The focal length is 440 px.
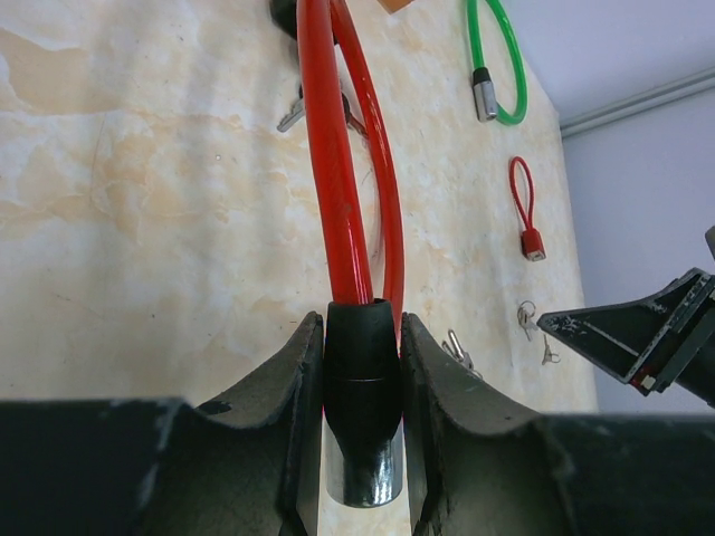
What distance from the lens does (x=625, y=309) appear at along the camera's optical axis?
33.7 centimetres

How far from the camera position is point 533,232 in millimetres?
530

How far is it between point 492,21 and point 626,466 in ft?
2.33

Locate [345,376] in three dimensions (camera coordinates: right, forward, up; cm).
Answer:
(-0.5, 12.2, -3.0)

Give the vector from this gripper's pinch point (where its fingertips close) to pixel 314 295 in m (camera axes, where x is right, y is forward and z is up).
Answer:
(-0.028, 0.091, 0.004)

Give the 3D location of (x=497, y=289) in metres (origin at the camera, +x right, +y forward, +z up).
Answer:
(0.138, 0.448, -0.022)

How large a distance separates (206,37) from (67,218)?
11.8cm

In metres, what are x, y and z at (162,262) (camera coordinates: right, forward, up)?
(-0.081, 0.176, 0.002)

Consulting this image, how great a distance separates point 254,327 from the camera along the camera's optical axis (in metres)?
0.20

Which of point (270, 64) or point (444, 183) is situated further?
point (444, 183)

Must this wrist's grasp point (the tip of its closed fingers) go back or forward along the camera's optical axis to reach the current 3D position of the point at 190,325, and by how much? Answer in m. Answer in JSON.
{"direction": "forward", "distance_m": 0.031}

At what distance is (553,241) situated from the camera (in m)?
0.66

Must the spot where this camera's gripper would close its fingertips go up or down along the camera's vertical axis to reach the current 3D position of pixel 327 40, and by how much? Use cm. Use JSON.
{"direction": "up", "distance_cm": 9.3}

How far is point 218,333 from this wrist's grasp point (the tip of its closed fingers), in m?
0.08

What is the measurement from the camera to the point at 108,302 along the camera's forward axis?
6.20 inches

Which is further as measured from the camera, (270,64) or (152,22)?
(270,64)

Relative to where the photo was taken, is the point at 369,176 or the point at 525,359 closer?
the point at 369,176

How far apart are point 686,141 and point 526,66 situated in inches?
12.39

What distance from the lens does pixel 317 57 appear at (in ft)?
0.45

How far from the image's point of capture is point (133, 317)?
163mm

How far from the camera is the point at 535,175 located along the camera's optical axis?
649mm

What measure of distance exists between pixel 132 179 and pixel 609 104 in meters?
0.92

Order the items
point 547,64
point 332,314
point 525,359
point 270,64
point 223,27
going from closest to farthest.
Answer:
point 332,314 → point 223,27 → point 270,64 → point 525,359 → point 547,64

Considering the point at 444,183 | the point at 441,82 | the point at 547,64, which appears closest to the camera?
the point at 444,183

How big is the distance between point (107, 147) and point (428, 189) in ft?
0.83

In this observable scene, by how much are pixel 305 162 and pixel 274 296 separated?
3.32 inches

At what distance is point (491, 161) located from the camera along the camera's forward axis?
50.3 cm
